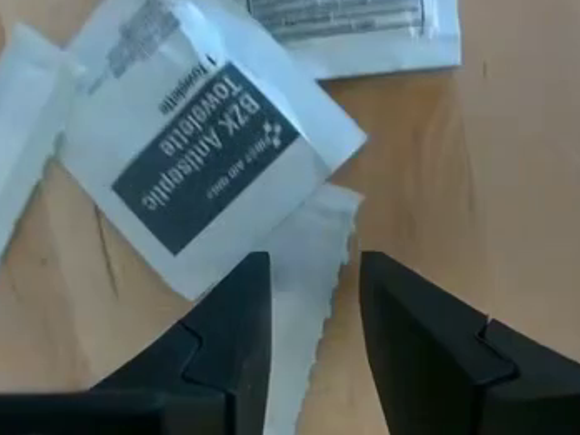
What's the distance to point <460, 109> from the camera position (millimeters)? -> 106 millimeters.
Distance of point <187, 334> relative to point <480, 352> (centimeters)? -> 3.7 centimeters.
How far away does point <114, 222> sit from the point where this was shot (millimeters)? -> 115 millimeters.
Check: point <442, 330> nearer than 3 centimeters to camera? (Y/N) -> N.
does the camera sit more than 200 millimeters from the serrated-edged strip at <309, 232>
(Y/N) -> N.
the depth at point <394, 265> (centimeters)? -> 10.0 centimeters.
